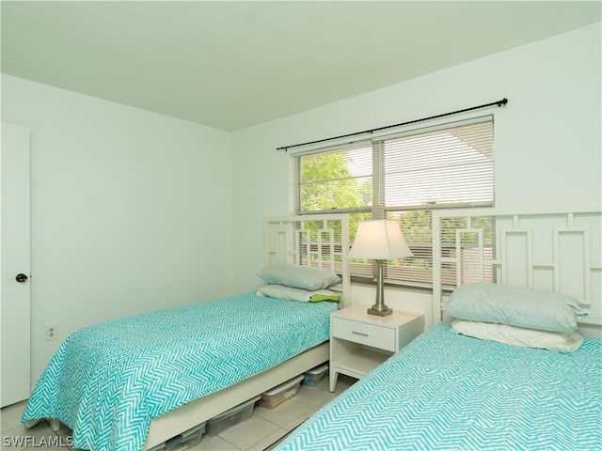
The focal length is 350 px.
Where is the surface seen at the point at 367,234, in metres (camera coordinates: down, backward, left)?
(0.06, -2.53, -0.47)

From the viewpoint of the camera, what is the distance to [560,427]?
1.08 meters

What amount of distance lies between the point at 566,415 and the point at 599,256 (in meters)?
1.19

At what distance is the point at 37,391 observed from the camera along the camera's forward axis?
2006mm

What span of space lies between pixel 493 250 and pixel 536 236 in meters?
0.26

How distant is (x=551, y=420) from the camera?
1.13m

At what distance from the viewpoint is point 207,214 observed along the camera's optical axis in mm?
3828

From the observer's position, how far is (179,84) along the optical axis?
2725 millimetres

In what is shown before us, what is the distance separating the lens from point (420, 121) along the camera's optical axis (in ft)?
8.52

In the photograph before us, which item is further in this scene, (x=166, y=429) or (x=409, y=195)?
(x=409, y=195)

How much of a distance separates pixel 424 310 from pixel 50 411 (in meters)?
2.44

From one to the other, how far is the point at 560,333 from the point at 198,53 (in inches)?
102

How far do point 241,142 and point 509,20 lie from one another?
274cm

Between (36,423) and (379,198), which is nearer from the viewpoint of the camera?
(36,423)

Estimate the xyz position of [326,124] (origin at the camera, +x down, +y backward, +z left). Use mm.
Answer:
(-918, -3215, -235)

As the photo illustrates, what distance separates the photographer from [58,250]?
2.77 meters

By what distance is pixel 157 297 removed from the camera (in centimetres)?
337

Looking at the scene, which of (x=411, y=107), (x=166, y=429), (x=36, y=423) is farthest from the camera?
(x=411, y=107)

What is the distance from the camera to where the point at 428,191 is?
8.70ft

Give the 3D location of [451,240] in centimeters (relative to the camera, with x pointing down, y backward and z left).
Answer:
(10, -250, -107)

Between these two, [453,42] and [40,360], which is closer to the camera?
[453,42]

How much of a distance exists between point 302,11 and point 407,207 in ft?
5.14

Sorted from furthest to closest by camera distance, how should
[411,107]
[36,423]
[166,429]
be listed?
[411,107], [36,423], [166,429]
